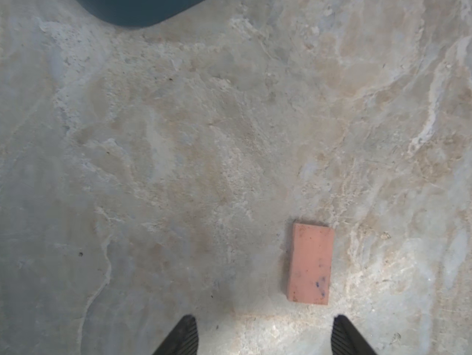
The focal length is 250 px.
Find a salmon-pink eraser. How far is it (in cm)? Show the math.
Location: (311, 264)
Endpoints: (289, 261), (331, 265)
Span in pixels = sqrt((331 - 289)^2 + (265 - 261)^2) = 42 px
True span ≈ 2.6 cm
Distance from the camera = focal length * true span / span in pixels = 250 * 2.6 / 42 = 15.5 cm
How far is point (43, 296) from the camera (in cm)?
15.4
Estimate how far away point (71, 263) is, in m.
0.156
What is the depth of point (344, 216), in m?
0.165
